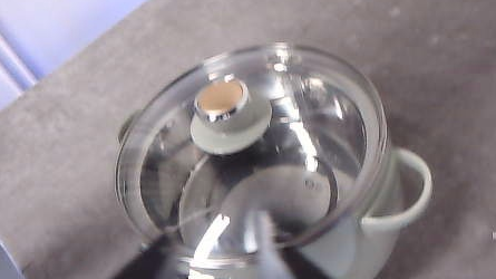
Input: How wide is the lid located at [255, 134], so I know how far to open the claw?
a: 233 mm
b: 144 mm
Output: a
